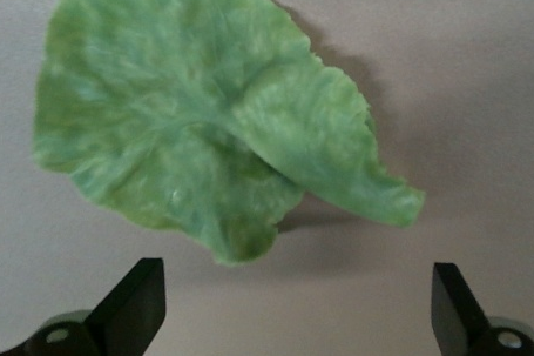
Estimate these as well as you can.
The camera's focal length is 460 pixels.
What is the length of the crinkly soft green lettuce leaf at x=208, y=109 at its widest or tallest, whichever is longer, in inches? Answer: Probably 5.8 inches.
